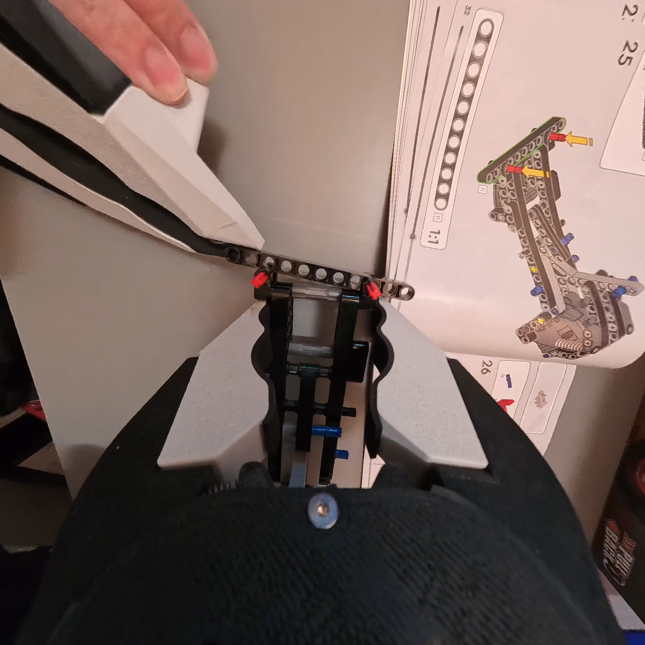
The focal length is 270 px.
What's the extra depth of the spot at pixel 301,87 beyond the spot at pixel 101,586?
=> ~100 millimetres
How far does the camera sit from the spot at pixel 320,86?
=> ~141 millimetres
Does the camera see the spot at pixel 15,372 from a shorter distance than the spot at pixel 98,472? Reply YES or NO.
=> NO
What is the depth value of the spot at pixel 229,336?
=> ~102 millimetres
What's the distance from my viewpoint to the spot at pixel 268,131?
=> ~148 millimetres
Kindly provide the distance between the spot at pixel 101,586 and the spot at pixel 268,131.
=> ~179 millimetres
